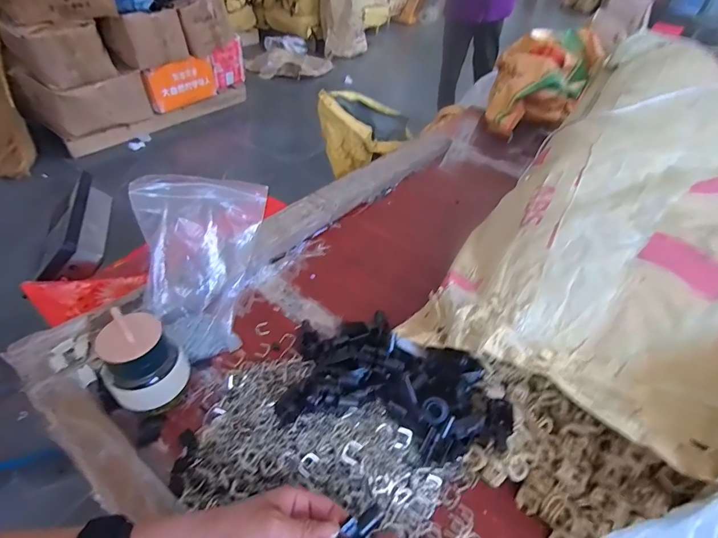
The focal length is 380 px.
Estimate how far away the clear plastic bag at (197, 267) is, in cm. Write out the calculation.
Opposite edges: (197, 176), (197, 361)
Real span ≈ 23.9 cm
Span in pixels = 361 − 176 = 185 px
Distance = focal length × real span / span in pixels = 380 × 23.9 / 185 = 49.1 cm
